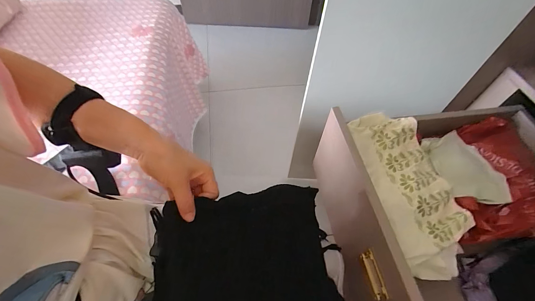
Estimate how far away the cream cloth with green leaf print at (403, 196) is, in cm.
48.8
